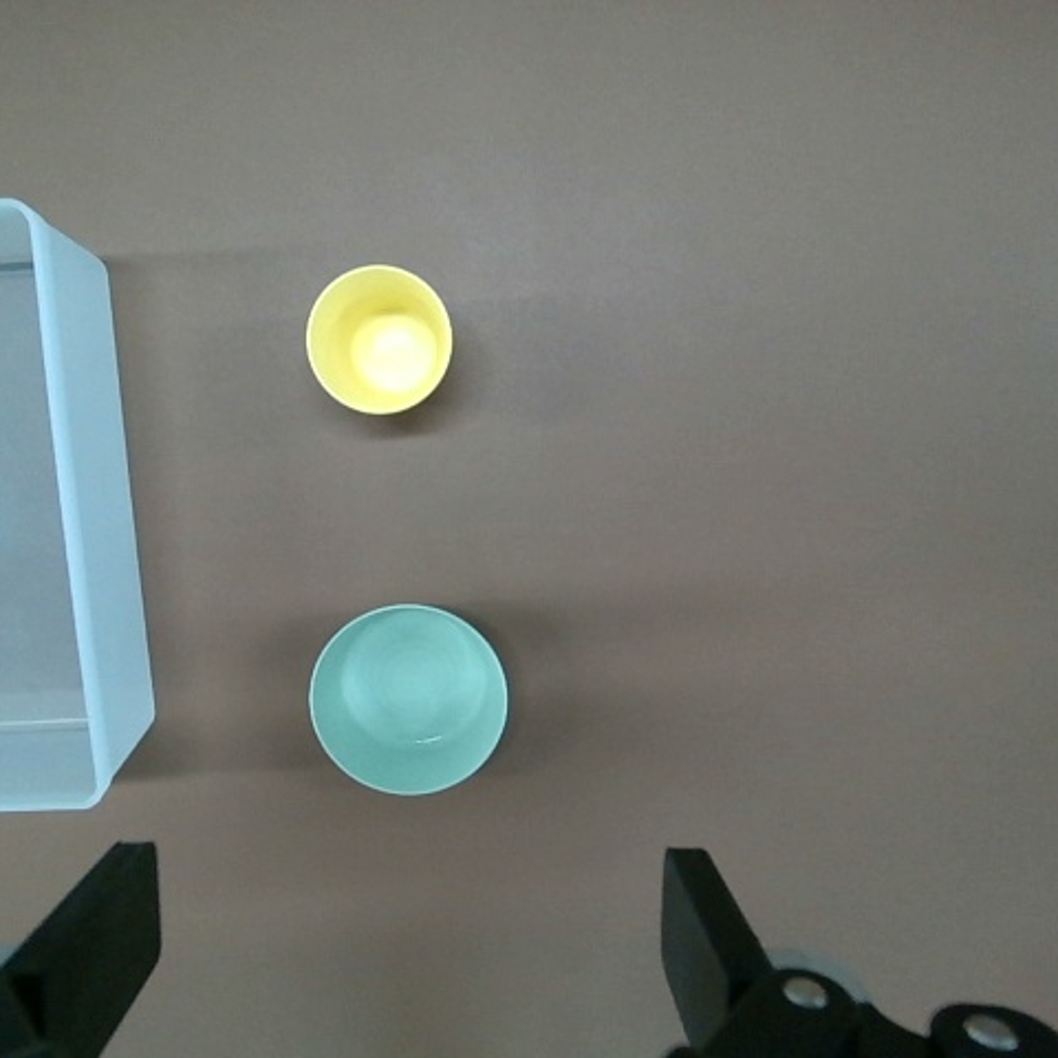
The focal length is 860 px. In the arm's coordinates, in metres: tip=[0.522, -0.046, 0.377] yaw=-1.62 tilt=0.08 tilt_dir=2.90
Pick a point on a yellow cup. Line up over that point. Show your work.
Yellow cup: pixel (382, 338)
Spot straight below the gripper: (463, 533)
Offset right in the image ≈ -0.048 m
Offset up in the image ≈ 0.123 m
Image right, in the arm's axes = (cos(yaw), sin(yaw)) = (cos(-1.62), sin(-1.62)) = (-0.049, -0.999)
Image up, in the arm's axes = (-sin(yaw), cos(yaw)) = (0.999, -0.049)
Move = offset right × image right + offset up × image up = -0.048 × (-0.049, -0.999) + 0.123 × (0.999, -0.049) = (0.125, 0.042) m
New position = tip + move = (0.522, -0.046) + (0.125, 0.042) = (0.647, -0.004) m
Length of the move = √(0.125² + 0.042²) = 0.132 m
Already lined up (within 0.02 m)? 0.132 ≥ 0.02, so no
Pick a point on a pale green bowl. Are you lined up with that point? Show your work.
Pale green bowl: pixel (408, 702)
Spot straight below the gripper: (463, 533)
Offset right in the image ≈ -0.039 m
Offset up in the image ≈ -0.112 m
Image right, in the arm's axes = (cos(yaw), sin(yaw)) = (cos(-1.62), sin(-1.62)) = (-0.049, -0.999)
Image up, in the arm's axes = (-sin(yaw), cos(yaw)) = (0.999, -0.049)
Move = offset right × image right + offset up × image up = -0.039 × (-0.049, -0.999) + (-0.112) × (0.999, -0.049) = (-0.110, 0.044) m
New position = tip + move = (0.522, -0.046) + (-0.110, 0.044) = (0.412, -0.002) m
Length of the move = √((-0.110)² + 0.044²) = 0.118 m
Lined up (within 0.02 m)? 0.118 ≥ 0.02, so no
